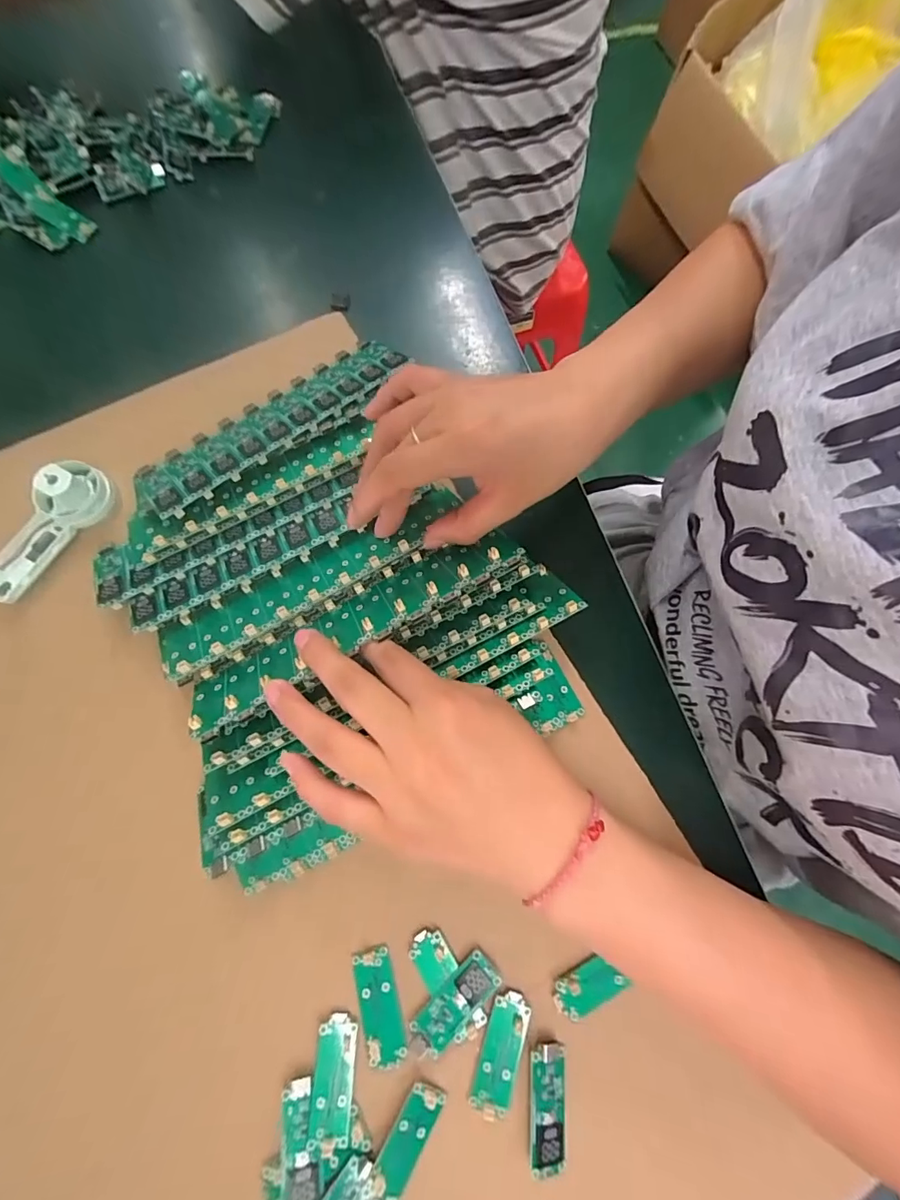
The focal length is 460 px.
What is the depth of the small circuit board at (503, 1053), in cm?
22.8
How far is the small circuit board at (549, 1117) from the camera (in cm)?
22.3
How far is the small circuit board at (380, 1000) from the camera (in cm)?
23.3
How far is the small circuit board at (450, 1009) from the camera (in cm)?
23.2
